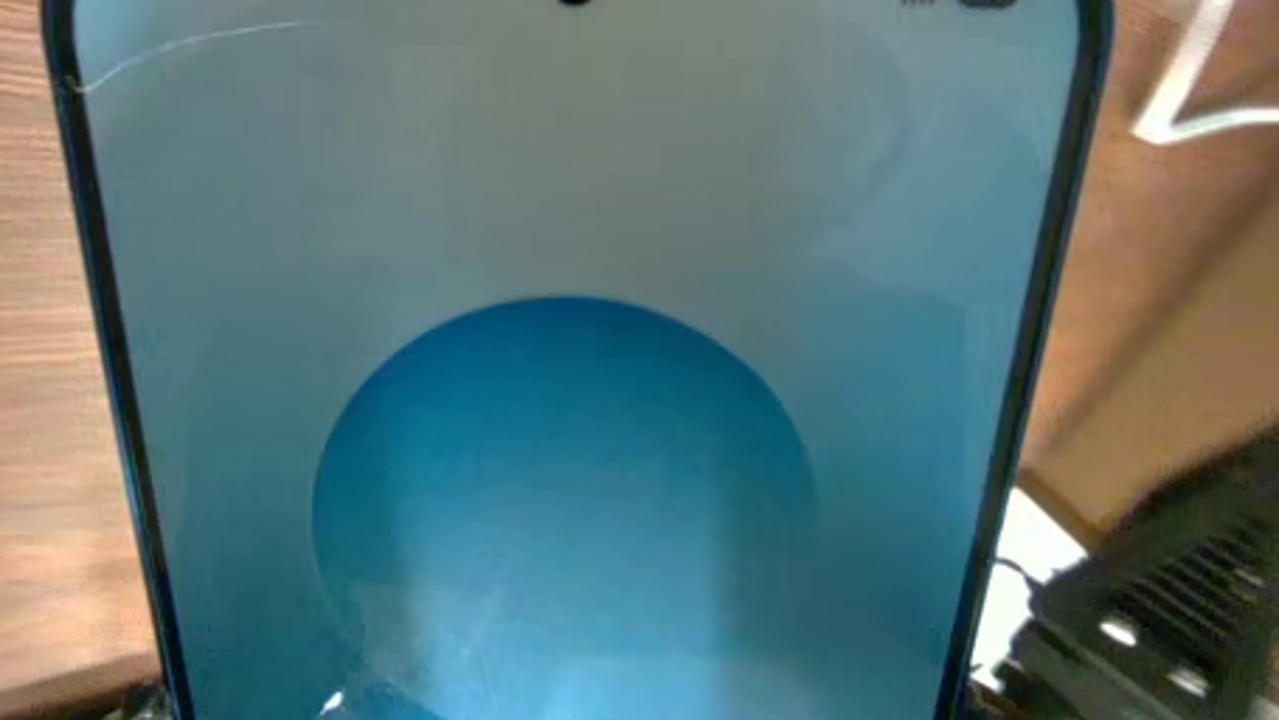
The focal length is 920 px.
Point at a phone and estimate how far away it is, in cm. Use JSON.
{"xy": [574, 195], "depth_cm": 7.1}
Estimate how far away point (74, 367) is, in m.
0.217
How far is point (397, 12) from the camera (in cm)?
6.5
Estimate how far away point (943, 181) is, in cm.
6.9
